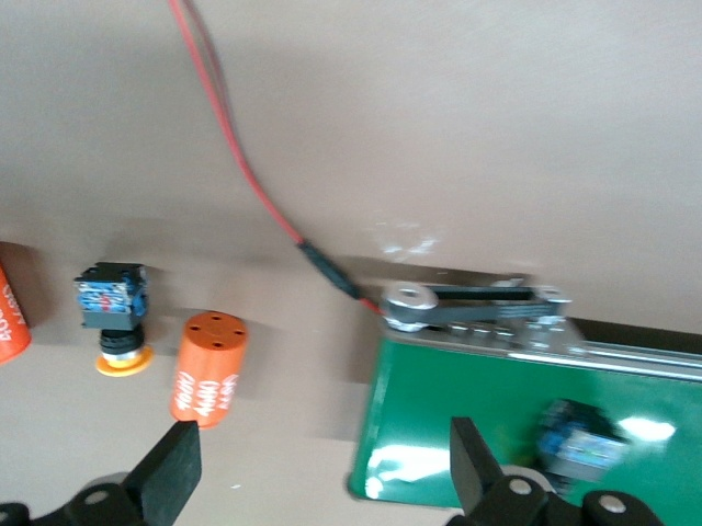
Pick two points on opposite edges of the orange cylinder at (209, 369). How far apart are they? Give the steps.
Physical size ≈ 4.5 cm
Edge pixels: (177, 362), (238, 377)
Size in pixels = √((238 − 177)² + (377 − 362)²) = 63 px
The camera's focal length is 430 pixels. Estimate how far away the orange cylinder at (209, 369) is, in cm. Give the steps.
Distance from the camera = focal length × physical size ÷ size in pixels = 430 × 4.5 ÷ 63 = 30.7 cm
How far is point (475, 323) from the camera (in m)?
0.27
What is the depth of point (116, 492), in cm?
10.5
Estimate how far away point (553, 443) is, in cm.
27.4
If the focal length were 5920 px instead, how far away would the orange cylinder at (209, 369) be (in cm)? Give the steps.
Distance from the camera = focal length × physical size ÷ size in pixels = 5920 × 4.5 ÷ 63 = 422.9 cm
